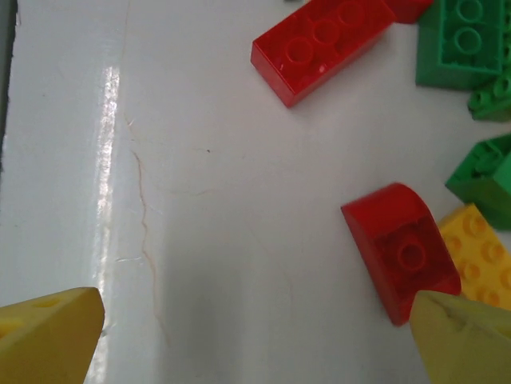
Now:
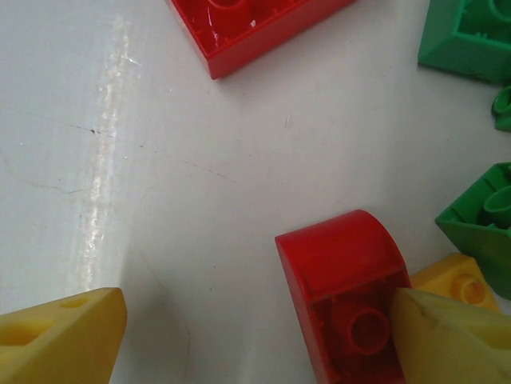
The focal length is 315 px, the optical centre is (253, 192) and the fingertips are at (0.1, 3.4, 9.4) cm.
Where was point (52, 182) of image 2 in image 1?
[183, 188]
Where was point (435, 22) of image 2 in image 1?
[424, 58]
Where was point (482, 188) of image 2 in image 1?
[472, 158]
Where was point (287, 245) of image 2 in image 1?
[350, 209]
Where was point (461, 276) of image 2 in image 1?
[467, 216]
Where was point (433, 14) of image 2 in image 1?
[422, 53]
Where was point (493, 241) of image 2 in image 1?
[485, 189]
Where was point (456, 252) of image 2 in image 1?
[461, 204]
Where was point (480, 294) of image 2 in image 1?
[483, 228]
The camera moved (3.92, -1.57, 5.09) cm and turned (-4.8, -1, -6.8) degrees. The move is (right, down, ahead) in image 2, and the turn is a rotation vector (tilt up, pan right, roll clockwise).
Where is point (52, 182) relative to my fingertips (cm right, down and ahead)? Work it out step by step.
Same point in image 1: (183, 188)
Lens distortion: small
Without the rotation = (183, 188) rotated by (4.8, 1, 6.8) degrees = (191, 154)
Parallax in x = 191 - 52 = 139 px
Pixels from centre = 191 - 253 = -62 px
Depth = (focal length * move right - pixels from centre * move ahead) / parallax = (315 * 3.92 - (-62) * 5.09) / 139 = (1234.8 - (-315.58)) / 139 = 1550.38 / 139 = 11.2 cm
Right of the camera: about -7.3 cm
Down from the camera: about -0.4 cm
From the fingertips = (right, down, depth) - fingertips = (-7.3, -0.4, 11.2) - (0.1, 3.4, 9.4) = (-7.4, -3.8, 1.8) cm
If I closed now, would that point be between the fingertips? no
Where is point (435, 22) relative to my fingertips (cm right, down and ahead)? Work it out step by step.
Same point in image 1: (424, 58)
Lens distortion: small
Without the rotation = (424, 58) rotated by (4.8, 1, 6.8) degrees = (455, 47)
Parallax in y = 47 - 22 = 25 px
Pixels from centre = 47 - 192 = -145 px
Depth = (focal length * move down - pixels from centre * move ahead) / parallax = (315 * (-1.57) - (-145) * 5.09) / 25 = (-494.55 - (-738.05)) / 25 = 243.5 / 25 = 9.7 cm
Right of the camera = (x - centre x) * depth / focal length = (435 - 253) * 9.7 / 315 = 5.6 cm
Down from the camera = (y - centre y) * depth / focal length = (22 - 192) * 9.7 / 315 = -5.2 cm
From the fingertips = (right, down, depth) - fingertips = (5.6, -5.2, 9.7) - (0.1, 3.4, 9.4) = (5.5, -8.6, 0.3) cm
If I closed now, would that point be between the fingertips? no
